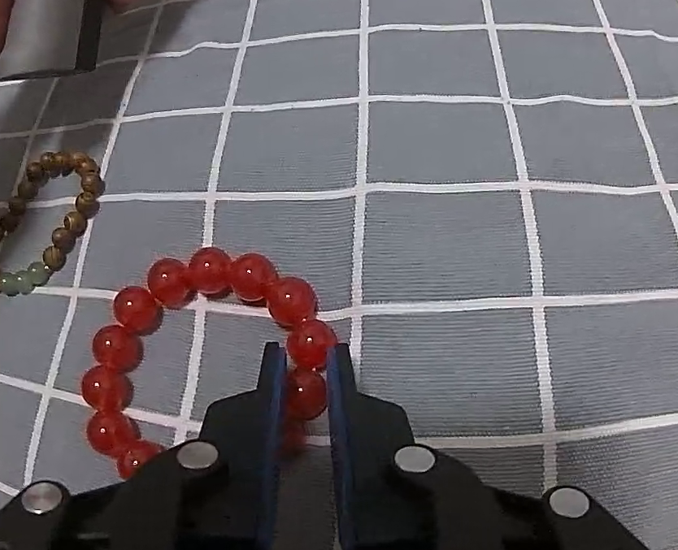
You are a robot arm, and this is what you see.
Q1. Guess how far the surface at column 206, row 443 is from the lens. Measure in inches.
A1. Estimated at 3.2 in.

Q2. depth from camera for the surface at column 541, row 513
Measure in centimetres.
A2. Roughly 7.0 cm from the viewpoint.

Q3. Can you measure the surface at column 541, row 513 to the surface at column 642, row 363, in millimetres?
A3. 69 mm or so.

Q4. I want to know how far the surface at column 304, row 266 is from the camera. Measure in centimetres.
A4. I'd say 14.4 cm.

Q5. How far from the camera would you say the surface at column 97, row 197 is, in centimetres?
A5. Depth: 17.0 cm.

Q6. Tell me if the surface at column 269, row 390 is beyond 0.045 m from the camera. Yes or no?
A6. yes

